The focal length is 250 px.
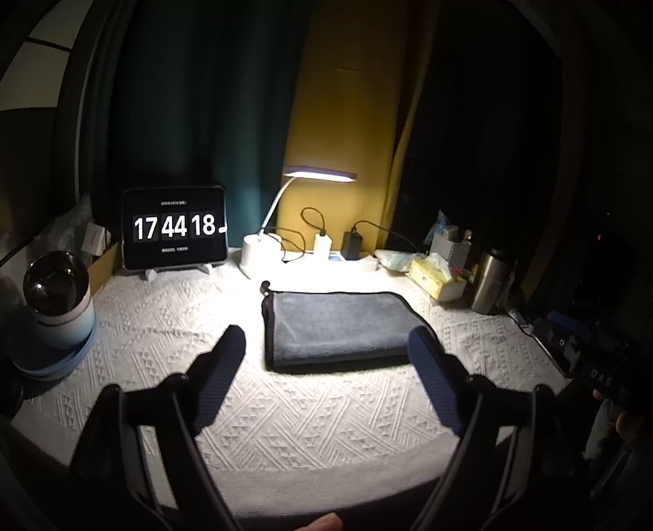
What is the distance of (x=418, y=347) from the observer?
0.103 meters

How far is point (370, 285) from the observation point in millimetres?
602

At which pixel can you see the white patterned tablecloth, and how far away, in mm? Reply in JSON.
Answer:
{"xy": [163, 327], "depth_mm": 335}

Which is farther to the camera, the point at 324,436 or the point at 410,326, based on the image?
the point at 410,326

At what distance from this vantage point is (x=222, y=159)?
513 millimetres

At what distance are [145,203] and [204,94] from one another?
0.939ft

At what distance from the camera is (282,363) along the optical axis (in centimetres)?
32.9

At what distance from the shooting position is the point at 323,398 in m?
0.297

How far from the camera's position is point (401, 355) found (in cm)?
39.1

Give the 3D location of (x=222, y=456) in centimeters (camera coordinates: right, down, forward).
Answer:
(-11.0, 20.5, 19.1)

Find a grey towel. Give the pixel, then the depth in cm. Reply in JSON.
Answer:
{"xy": [339, 327], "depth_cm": 42.7}

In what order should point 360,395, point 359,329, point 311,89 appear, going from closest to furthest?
1. point 360,395
2. point 359,329
3. point 311,89

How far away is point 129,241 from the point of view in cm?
41.1

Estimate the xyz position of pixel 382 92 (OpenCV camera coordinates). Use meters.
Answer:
(0.131, -0.394, 0.468)

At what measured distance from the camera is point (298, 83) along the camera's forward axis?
0.459m

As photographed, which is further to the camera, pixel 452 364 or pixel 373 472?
pixel 373 472

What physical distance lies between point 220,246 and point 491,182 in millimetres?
921

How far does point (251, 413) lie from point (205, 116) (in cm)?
59.8

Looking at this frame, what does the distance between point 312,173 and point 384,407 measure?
36.5 centimetres
